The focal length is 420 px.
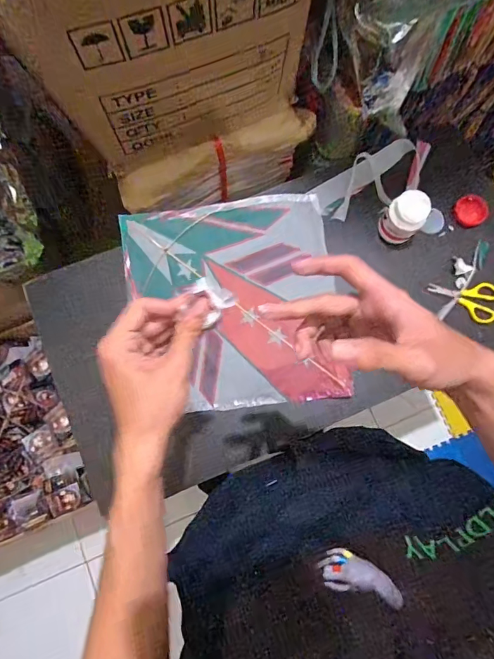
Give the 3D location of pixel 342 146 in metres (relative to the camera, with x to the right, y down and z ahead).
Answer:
(0.201, -0.386, 0.878)

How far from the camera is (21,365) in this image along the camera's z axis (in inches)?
37.12

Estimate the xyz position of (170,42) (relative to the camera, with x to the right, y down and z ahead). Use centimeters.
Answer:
(-10.2, -38.5, 55.9)

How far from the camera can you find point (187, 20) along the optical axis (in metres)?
0.539

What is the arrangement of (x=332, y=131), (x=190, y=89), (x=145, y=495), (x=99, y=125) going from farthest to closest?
(x=332, y=131)
(x=99, y=125)
(x=190, y=89)
(x=145, y=495)

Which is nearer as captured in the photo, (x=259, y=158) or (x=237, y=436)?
(x=237, y=436)

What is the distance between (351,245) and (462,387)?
43.0 cm

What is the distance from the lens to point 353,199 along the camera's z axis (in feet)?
2.315

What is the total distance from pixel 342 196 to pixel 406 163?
126mm

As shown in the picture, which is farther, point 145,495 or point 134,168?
point 134,168

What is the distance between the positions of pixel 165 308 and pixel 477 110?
971mm

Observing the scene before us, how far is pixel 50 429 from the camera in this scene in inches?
36.74

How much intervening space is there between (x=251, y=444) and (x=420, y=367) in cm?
41.5

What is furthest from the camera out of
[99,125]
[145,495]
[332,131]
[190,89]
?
[332,131]

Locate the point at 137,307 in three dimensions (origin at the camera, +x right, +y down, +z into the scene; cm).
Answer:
(-8.6, -1.7, 32.7)

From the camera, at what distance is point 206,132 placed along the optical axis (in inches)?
30.99

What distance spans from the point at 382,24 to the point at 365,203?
25.8cm

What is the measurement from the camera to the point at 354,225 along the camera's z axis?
27.65 inches

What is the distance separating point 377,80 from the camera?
72.7 centimetres

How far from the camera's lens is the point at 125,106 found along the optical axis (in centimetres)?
63.4

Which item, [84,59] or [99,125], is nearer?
[84,59]

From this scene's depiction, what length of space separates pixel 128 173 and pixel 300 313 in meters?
0.631

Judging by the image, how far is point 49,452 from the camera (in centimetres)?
91.2
